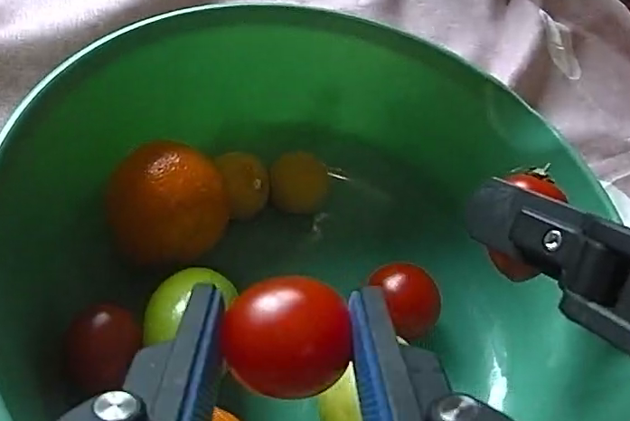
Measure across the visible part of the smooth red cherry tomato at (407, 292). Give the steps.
Real span ≈ 2.9 cm
Edge pixels: (391, 263), (429, 330)
Span in pixels = sqrt((429 - 391)^2 + (330 - 263)^2) = 77 px
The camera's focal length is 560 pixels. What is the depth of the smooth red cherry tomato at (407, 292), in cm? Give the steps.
Depth = focal length * real span / span in pixels = 560 * 2.9 / 77 = 21.1 cm
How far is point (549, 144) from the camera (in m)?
0.195
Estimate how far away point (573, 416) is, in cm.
15.0
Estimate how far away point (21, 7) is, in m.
0.268
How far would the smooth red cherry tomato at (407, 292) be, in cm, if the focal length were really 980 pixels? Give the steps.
Depth = focal length * real span / span in pixels = 980 * 2.9 / 77 = 36.9 cm
